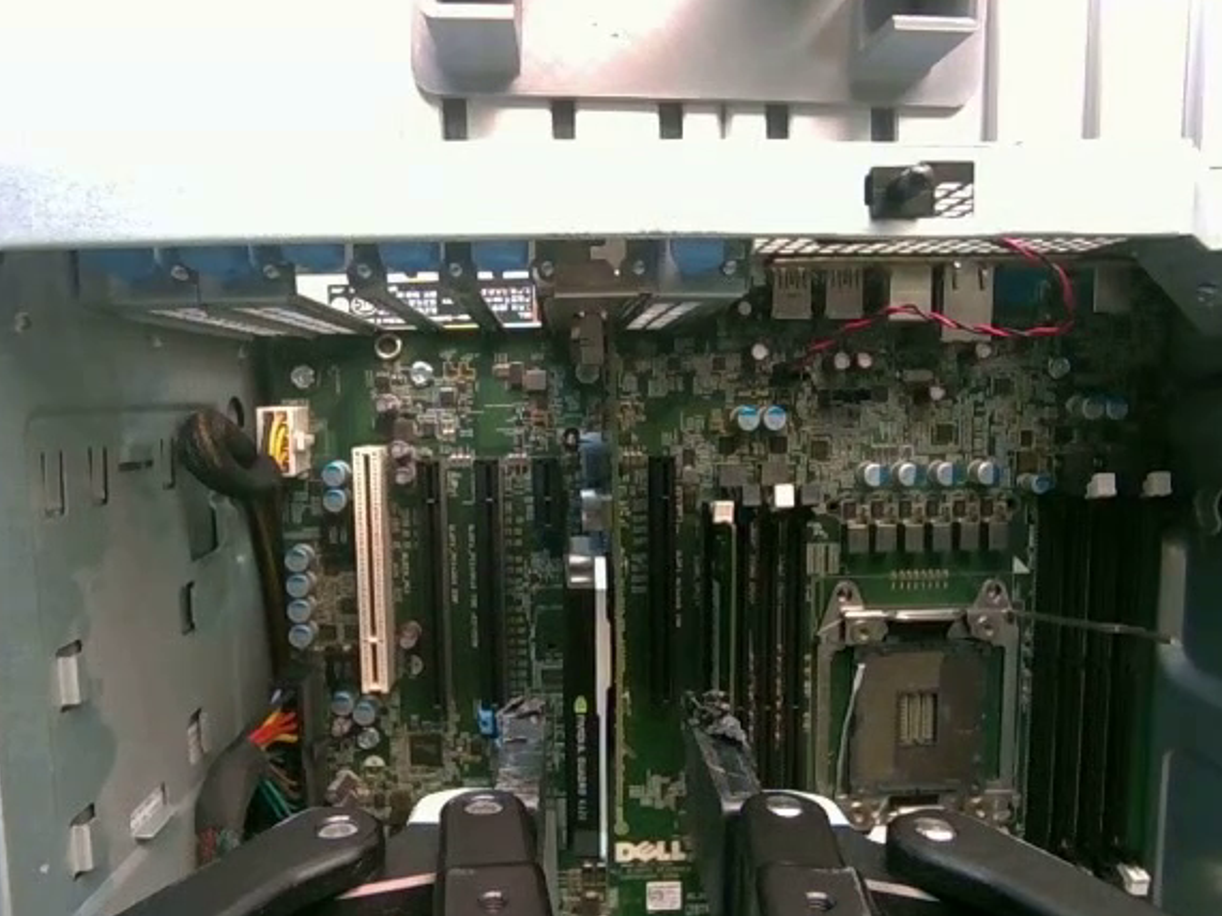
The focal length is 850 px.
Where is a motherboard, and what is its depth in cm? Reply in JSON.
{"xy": [591, 538], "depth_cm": 25.0}
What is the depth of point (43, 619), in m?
0.17
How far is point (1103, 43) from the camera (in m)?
0.31
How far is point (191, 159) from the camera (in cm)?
14.4
